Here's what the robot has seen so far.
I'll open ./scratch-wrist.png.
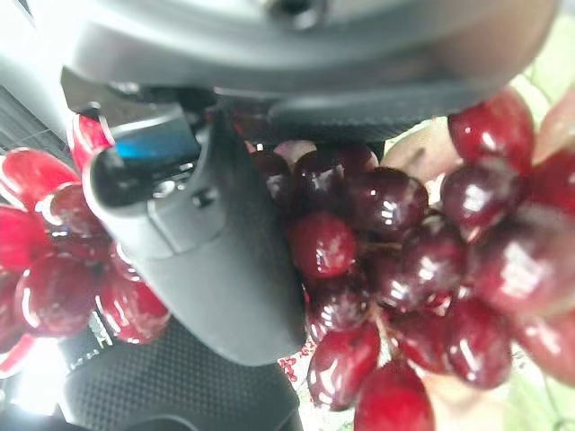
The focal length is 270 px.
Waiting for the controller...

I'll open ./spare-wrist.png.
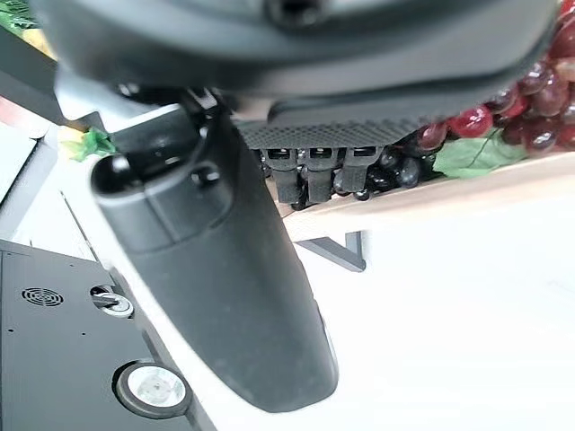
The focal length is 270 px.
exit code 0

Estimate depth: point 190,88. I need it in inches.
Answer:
About 1.9 inches from the camera.
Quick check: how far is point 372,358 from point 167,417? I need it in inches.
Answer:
That's roughly 19.8 inches.
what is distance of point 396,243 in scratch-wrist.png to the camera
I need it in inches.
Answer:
It's 3.4 inches away.
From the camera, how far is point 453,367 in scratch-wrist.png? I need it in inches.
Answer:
It's about 3.3 inches away.
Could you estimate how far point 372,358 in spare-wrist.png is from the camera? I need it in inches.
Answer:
Point 372,358 in spare-wrist.png sits about 19.9 inches away.
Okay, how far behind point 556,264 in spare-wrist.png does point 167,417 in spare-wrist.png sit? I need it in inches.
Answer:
9.2 inches behind.
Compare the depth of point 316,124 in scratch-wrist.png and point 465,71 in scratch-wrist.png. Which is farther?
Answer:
Point 316,124 in scratch-wrist.png is the farther one.
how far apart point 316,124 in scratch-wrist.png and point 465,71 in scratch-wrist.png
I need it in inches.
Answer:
Around 1.3 inches, point to point.
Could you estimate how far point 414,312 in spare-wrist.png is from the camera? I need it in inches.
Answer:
Estimated at 19.3 inches.
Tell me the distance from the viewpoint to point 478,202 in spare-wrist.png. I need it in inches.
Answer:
Around 6.0 inches.
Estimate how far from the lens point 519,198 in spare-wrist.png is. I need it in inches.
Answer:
About 5.7 inches.
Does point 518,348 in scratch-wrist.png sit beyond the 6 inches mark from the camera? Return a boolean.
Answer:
false
